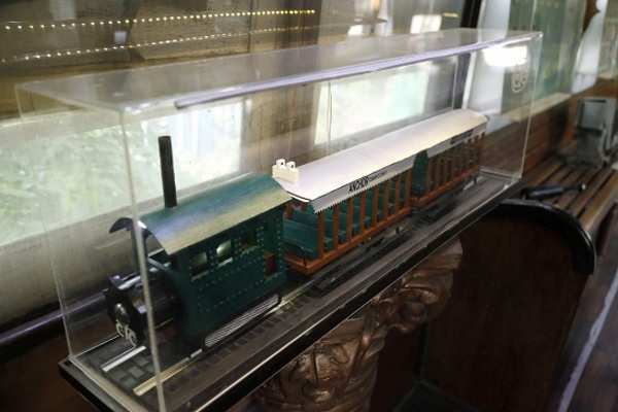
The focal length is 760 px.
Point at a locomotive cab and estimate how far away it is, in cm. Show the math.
Position in the image: (207, 263)
Endpoints: (123, 335), (287, 195)
Size in the image = √((287 − 123)² + (335 − 195)²) = 216 px
True size ≈ 25.7 cm
Distance from the camera = focal length × true size ÷ size in the image = 760 × 25.7 ÷ 216 = 90.4 cm
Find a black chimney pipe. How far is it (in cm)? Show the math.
Position in the image: (167, 171)
Endpoints: (164, 136), (171, 206)
Size in the image = √((171 − 164)² + (206 − 136)²) = 70 px
True size ≈ 8.3 cm
Distance from the camera = focal length × true size ÷ size in the image = 760 × 8.3 ÷ 70 = 90.1 cm
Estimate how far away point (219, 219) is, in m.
0.891
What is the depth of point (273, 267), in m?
1.005
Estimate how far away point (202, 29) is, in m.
1.127
